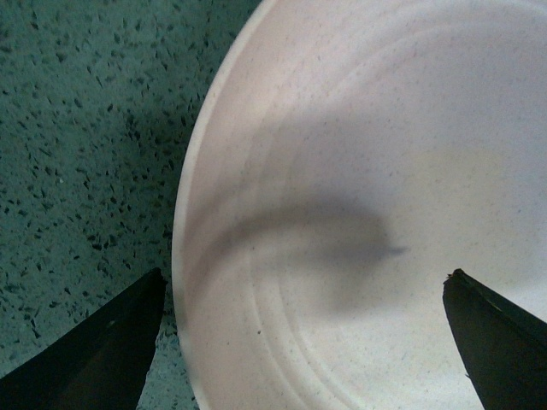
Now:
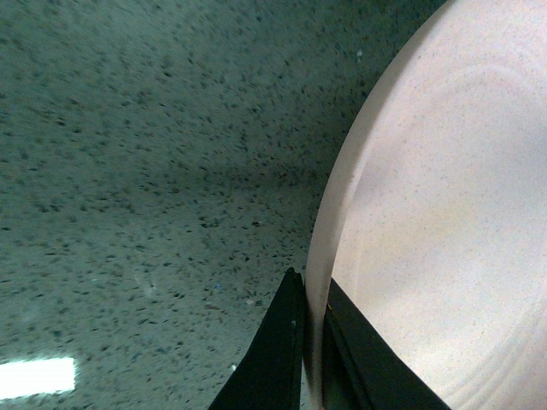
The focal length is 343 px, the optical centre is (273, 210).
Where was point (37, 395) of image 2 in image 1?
out of view
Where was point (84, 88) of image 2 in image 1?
out of view
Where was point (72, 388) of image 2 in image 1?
out of view
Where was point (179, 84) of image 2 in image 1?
[22, 60]
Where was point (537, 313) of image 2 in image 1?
out of view
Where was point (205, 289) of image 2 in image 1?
hidden
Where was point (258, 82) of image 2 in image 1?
[135, 40]
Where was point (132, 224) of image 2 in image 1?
out of view
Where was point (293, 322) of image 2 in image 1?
on the gripper
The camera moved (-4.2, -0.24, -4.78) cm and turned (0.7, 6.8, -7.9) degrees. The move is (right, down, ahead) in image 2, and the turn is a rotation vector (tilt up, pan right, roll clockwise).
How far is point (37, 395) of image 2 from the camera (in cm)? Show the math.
Match in image 1: out of view, so can't triangulate
Depth ≈ 13.6 cm
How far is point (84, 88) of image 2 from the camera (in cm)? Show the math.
Match in image 1: out of view, so can't triangulate
Depth ≈ 13.3 cm
